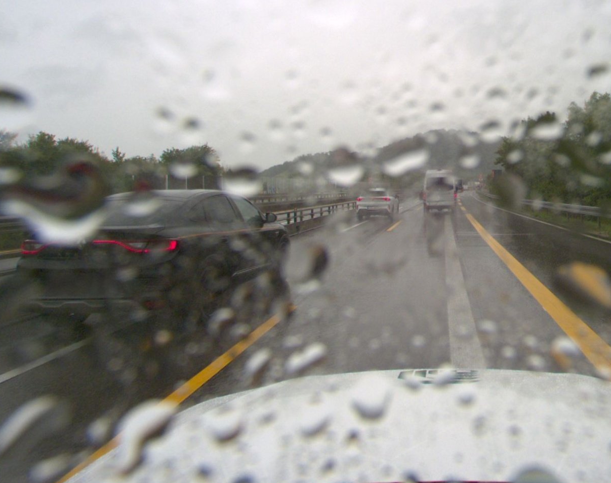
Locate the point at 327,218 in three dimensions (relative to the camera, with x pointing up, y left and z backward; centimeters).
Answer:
(103, -113, -2204)

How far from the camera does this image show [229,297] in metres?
6.92

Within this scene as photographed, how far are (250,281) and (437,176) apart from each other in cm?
2152

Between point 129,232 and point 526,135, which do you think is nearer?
point 129,232

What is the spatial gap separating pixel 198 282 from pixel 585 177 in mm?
27676

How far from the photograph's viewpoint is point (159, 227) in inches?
211

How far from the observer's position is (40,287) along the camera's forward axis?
5028 mm

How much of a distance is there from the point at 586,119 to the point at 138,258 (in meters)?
30.8

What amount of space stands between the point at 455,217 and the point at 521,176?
3285 centimetres

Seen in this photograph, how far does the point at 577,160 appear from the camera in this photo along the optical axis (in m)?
28.6

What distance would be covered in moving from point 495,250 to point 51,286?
913 cm

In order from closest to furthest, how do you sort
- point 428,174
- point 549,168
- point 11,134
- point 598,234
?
point 598,234 < point 428,174 < point 549,168 < point 11,134

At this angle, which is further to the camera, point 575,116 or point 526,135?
point 526,135

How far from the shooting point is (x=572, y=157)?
32.0 meters

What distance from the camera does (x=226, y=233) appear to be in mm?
6532

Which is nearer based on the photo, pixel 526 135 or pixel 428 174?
pixel 428 174

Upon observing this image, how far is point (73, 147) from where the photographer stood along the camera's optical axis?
5941cm

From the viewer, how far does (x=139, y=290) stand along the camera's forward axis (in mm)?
5133

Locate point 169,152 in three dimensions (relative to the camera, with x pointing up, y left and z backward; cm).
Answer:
(1407, 1985, -8360)

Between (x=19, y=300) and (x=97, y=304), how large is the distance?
2.02 ft

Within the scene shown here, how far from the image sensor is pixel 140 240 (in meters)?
5.17

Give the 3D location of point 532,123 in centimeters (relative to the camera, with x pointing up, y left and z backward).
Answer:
(1376, -2719, -5342)

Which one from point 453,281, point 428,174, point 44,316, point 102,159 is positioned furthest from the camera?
point 102,159
